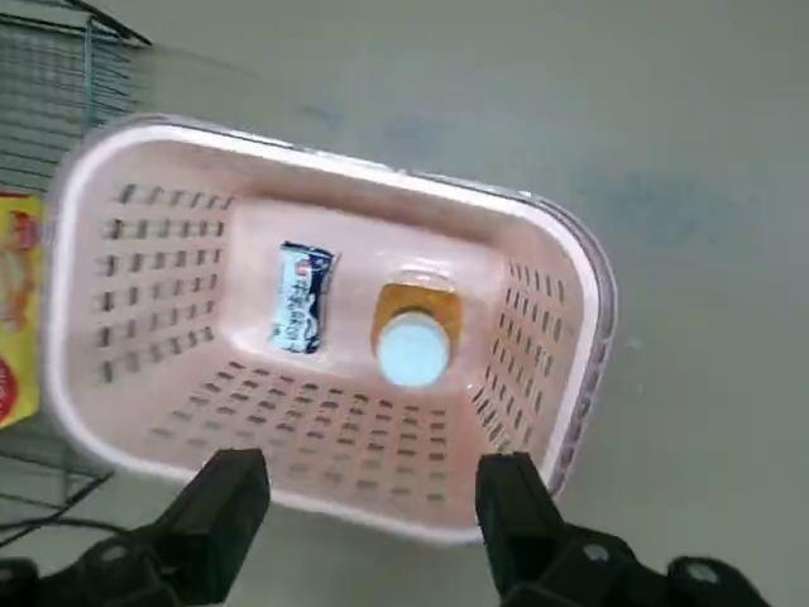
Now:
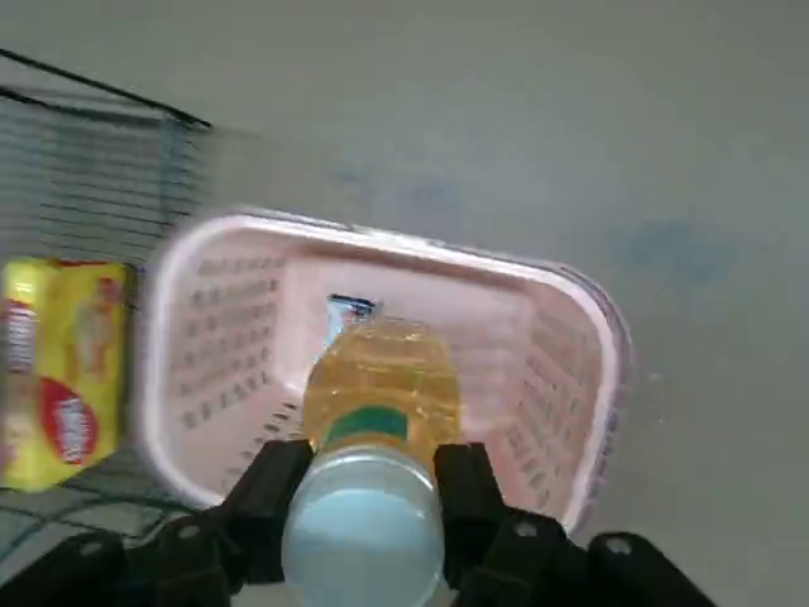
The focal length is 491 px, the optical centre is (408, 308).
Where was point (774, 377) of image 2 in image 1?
[755, 347]
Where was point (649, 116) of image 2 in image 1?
[641, 56]
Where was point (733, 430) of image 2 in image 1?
[710, 402]
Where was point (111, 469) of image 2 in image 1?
[34, 433]
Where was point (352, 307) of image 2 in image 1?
[307, 257]
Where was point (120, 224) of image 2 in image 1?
[42, 154]
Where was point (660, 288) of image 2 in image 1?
[643, 248]
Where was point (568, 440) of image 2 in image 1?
[540, 403]
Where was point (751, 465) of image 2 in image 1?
[725, 439]
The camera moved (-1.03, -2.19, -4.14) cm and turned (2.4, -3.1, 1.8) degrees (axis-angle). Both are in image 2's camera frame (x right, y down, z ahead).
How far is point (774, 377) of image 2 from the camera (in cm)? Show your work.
Same point in image 1: (755, 347)
Lens distortion: small
Corrected for the turn = (755, 347) rotated by (-2.4, 3.1, -1.8) degrees = (799, 358)
Disparity in x = 799 - 774 = 25 px
Pixels from centre = 799 - 408 = 391 px
Depth = (focal length × move right - pixels from centre × move ahead) / disparity = (491 × (-1.03) - 391 × (-4.14)) / 25 = (-505.73 - (-1618.74)) / 25 = 1113.01 / 25 = 44.5 cm
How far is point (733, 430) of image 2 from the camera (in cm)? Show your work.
Same point in image 1: (710, 402)
Lens distortion: small
Corrected for the turn = (710, 402) rotated by (-2.4, 3.1, -1.8) degrees = (754, 417)
Disparity in x = 754 - 733 = 21 px
Pixels from centre = 754 - 408 = 346 px
Depth = (focal length × move right - pixels from centre × move ahead) / disparity = (491 × (-1.03) - 346 × (-4.14)) / 21 = (-505.73 - (-1432.44)) / 21 = 926.71 / 21 = 44.1 cm
